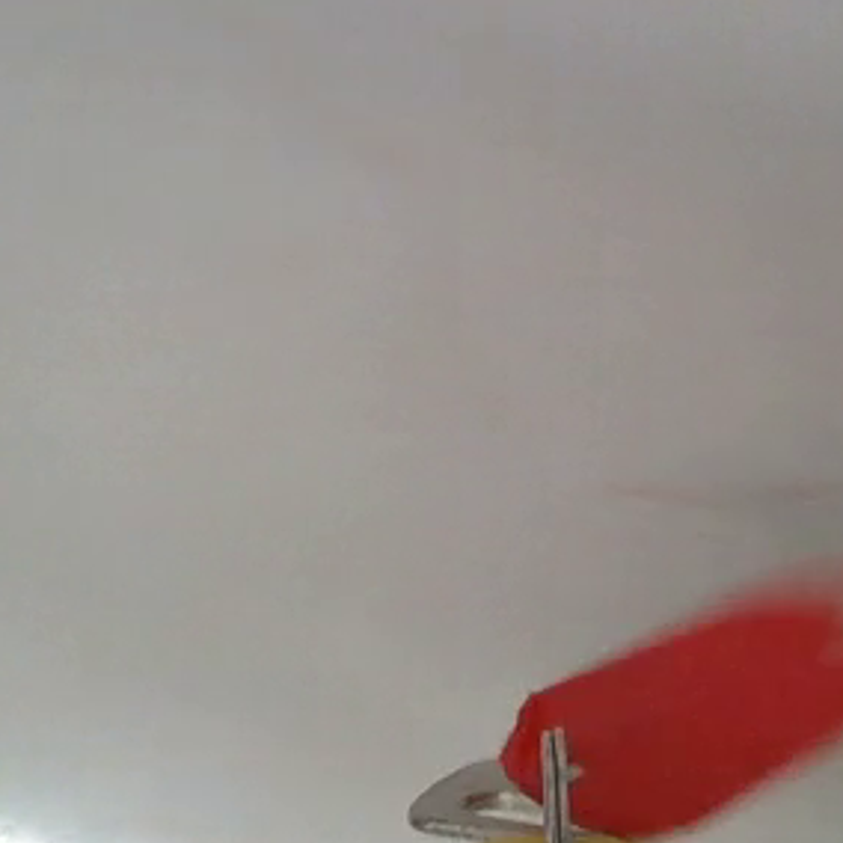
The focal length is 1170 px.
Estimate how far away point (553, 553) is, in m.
0.17
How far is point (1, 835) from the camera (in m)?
0.18
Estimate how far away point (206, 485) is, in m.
0.18
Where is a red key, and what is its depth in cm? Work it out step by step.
Position in the image: (678, 725)
Opposite edges: (686, 622), (765, 779)
Apparent size = sqrt((765 - 686)**2 + (779 - 622)**2) = 176 px
Actual size ~ 2.4 cm
Depth = focal length * actual size / apparent size = 1170 * 2.4 / 176 = 16.0 cm
